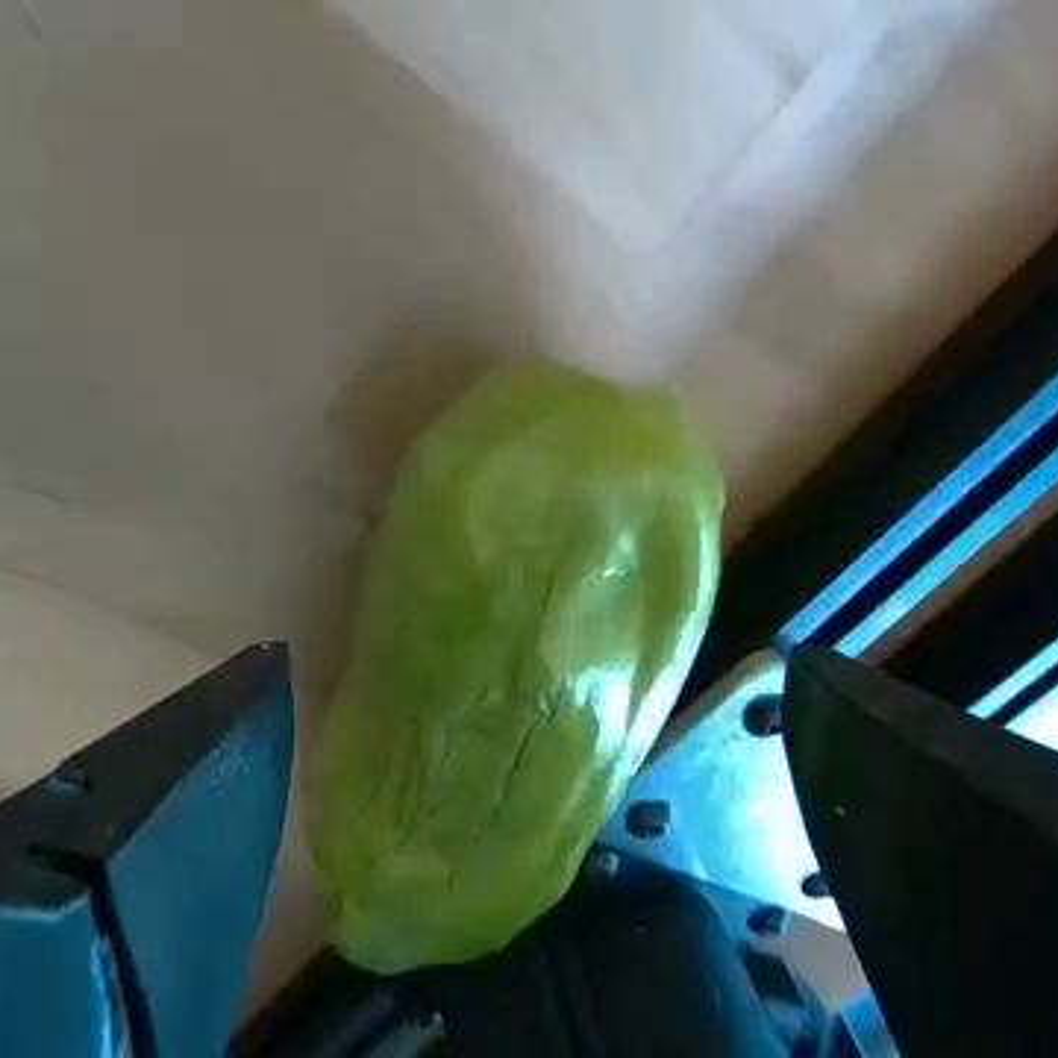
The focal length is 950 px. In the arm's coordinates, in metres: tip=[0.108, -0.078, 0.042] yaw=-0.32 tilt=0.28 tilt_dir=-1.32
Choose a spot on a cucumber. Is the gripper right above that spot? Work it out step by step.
Cucumber: at (539, 662)
Where the gripper would land: (548, 666)
Error right in the picture ≈ -0.001 m
Error up in the picture ≈ 0.000 m
Picture right, in the arm's axes = (cos(yaw), sin(yaw)) = (cos(-0.32), sin(-0.32)) = (0.949, -0.315)
Picture up, in the arm's axes = (-sin(yaw), cos(yaw)) = (0.315, 0.949)
Move = error right × picture right + error up × picture up = -0.001 × (0.949, -0.315) + 0.000 × (0.315, 0.949) = (-0.001, 0.000) m
New position = tip + move = (0.108, -0.078) + (-0.001, 0.000) = (0.107, -0.078) m
Distance to move = √((-0.001)² + 0.000²) = 0.001 m
Lined up (within 0.02 m)? 0.001 < 0.02, so yes
